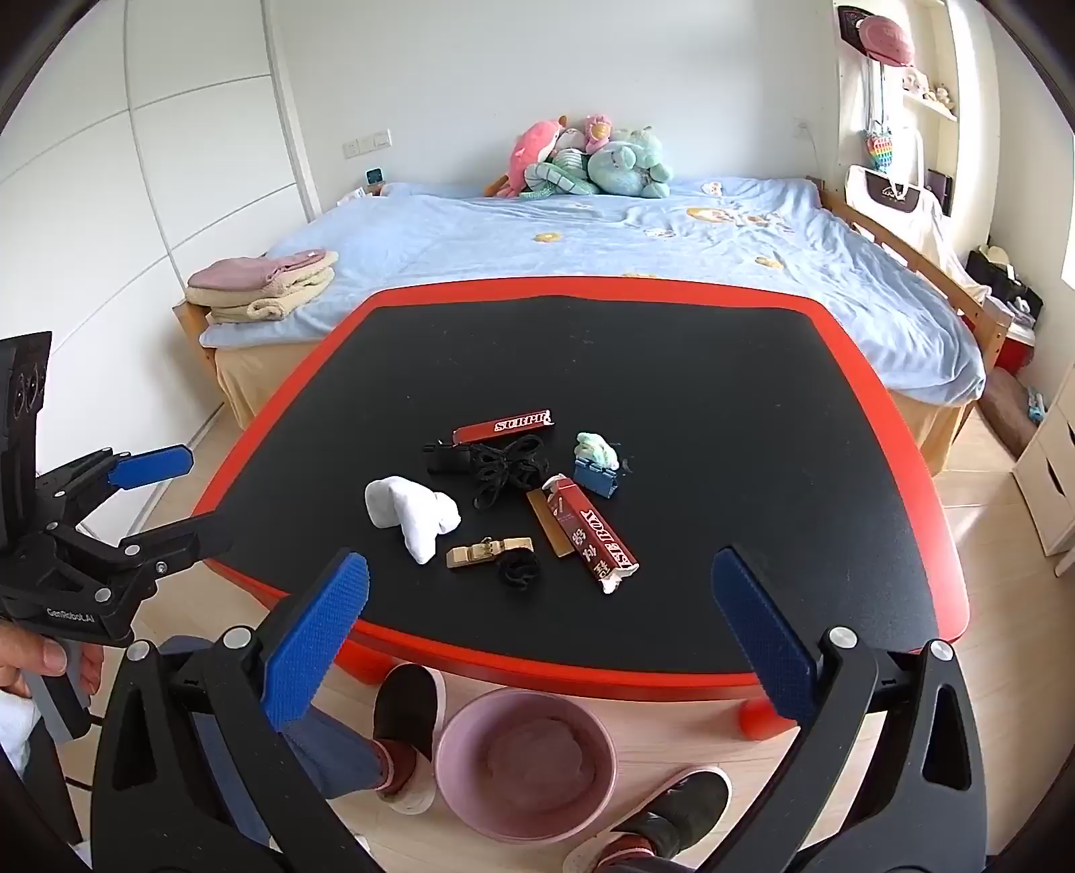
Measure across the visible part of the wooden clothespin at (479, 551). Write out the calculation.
True size ≈ 5.9 cm
Edge pixels: (447, 559), (531, 539)
Size in pixels = √((531 - 447)² + (559 - 539)²) = 86 px
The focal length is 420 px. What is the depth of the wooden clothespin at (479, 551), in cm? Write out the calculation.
Distance from the camera = focal length · true size / size in pixels = 420 · 5.9 / 86 = 28.8 cm
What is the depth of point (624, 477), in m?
0.306
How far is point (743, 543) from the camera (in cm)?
25.0
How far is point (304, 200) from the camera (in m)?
1.571
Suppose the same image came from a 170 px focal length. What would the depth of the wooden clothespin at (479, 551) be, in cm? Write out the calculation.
Distance from the camera = focal length · true size / size in pixels = 170 · 5.9 / 86 = 11.7 cm
